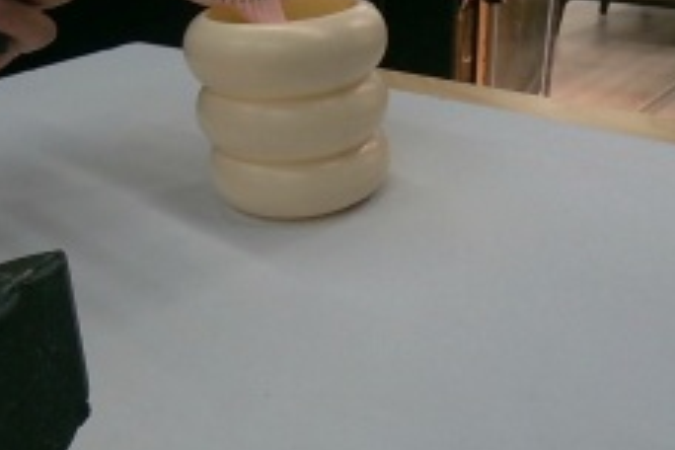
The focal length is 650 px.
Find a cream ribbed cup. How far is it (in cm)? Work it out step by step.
Pixel: (297, 96)
Edges: (281, 24), (320, 215)
Span in pixels = sqrt((320 - 281)^2 + (215 - 24)^2) = 195 px
Real span ≈ 9.5 cm
Distance = focal length * real span / span in pixels = 650 * 9.5 / 195 = 31.7 cm
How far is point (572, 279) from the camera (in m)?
0.28
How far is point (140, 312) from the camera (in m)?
0.28
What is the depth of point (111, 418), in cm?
22.8
